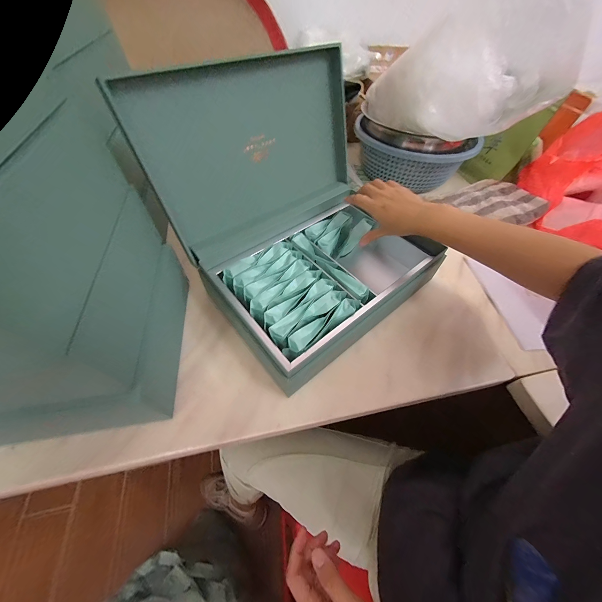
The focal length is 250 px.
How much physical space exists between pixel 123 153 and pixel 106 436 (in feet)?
1.126

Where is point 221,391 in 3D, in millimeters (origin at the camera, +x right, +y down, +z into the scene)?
(-113, 128, 361)

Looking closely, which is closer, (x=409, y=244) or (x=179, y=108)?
(x=179, y=108)

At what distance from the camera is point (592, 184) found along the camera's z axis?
2.018 ft

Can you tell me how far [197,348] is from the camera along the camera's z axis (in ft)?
1.271

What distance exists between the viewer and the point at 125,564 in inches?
27.51

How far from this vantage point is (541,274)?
1.118 feet

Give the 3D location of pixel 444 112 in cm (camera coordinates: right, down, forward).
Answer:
(26.2, -34.6, 46.4)

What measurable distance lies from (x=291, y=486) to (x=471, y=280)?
20.18 inches

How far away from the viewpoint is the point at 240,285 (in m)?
0.394

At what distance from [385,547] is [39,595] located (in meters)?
1.071

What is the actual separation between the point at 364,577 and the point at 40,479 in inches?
18.64

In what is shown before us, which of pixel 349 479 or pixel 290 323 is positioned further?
pixel 349 479

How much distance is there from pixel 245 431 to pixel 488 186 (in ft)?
2.593

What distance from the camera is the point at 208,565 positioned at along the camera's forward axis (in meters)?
0.606

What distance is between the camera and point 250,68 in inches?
14.09

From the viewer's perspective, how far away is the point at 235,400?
355 mm

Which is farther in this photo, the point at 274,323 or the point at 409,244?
the point at 409,244

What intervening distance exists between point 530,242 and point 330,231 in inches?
11.50

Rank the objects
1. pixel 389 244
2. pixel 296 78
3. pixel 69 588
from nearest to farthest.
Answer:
pixel 296 78 → pixel 389 244 → pixel 69 588

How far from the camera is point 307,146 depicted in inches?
18.76

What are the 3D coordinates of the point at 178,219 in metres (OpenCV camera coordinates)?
(-0.179, -0.119, 0.370)

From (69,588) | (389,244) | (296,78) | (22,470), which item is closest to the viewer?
(22,470)
